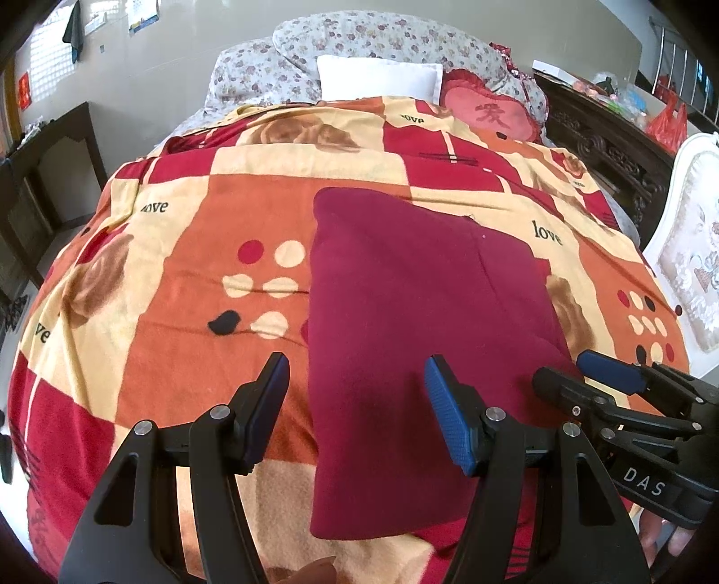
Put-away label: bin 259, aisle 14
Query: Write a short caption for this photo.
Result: Black robot grippers reach toward a maroon piece of cloth laid out on a colorful bed blanket.
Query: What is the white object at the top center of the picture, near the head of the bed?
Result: It is a white pillow.
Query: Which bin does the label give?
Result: Bin 259
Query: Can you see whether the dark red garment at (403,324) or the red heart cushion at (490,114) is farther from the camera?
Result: The red heart cushion.
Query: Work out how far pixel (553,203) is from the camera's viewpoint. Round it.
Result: 35 centimetres.
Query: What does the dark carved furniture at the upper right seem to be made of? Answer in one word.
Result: Wood
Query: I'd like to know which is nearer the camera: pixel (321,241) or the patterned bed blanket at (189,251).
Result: Pixel (321,241).
